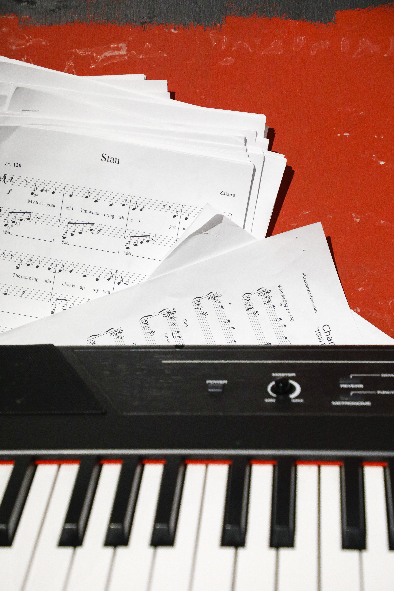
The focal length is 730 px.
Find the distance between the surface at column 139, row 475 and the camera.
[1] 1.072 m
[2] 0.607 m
[2] 0.607 m

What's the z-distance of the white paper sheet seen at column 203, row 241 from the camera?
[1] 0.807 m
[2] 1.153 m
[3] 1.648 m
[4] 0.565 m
[1] 0.807 m

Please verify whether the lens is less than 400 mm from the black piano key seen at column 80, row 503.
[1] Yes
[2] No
[2] No

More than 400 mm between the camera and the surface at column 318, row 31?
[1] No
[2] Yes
[2] Yes

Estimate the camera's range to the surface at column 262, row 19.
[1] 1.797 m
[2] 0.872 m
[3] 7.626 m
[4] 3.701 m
[2] 0.872 m

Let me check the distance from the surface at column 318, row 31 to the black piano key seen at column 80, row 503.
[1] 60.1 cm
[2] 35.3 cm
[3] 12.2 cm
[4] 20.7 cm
[1] 60.1 cm

